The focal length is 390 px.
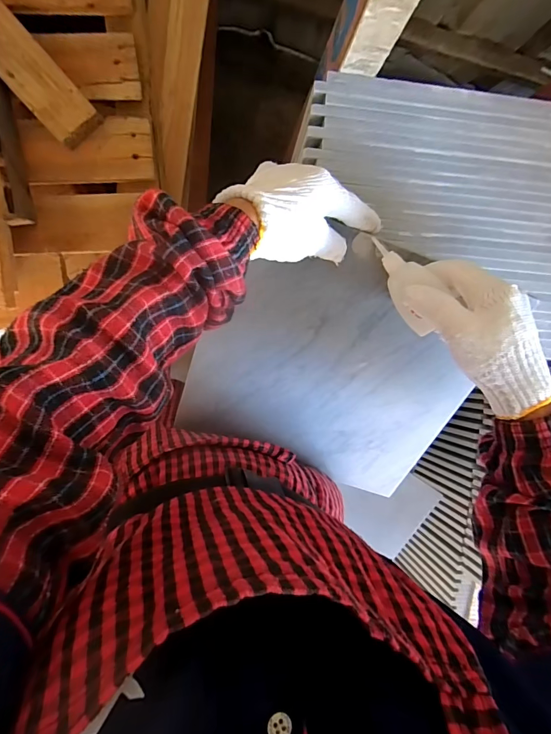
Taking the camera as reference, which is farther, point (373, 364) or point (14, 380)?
point (373, 364)

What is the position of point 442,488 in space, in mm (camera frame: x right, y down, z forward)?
(297, 216, 698)

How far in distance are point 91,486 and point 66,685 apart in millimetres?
71

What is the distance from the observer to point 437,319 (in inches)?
12.43

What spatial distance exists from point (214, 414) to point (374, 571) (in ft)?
0.92

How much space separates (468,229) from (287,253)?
25.0 centimetres

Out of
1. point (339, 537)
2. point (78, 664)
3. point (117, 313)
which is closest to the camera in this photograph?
point (78, 664)

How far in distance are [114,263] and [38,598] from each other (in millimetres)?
174

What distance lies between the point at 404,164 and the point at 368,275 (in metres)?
0.14

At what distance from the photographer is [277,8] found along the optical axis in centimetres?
97.5

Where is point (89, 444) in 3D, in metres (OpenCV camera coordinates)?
(-0.099, 0.041, 0.204)

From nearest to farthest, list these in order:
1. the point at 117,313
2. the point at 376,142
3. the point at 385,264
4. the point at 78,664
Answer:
the point at 78,664 → the point at 117,313 → the point at 385,264 → the point at 376,142

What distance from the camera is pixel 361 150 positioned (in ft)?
1.31

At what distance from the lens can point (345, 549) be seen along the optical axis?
22.8 cm

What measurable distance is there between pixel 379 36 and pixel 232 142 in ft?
3.22

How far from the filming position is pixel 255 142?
1.21m

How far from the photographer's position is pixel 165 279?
22.6 centimetres

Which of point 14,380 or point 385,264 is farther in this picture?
point 385,264

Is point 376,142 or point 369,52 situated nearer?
point 369,52

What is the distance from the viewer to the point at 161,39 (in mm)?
577

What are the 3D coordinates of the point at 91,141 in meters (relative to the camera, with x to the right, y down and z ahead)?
(-0.247, -0.303, 0.506)

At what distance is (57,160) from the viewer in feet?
1.65

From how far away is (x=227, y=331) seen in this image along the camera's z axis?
0.41 metres
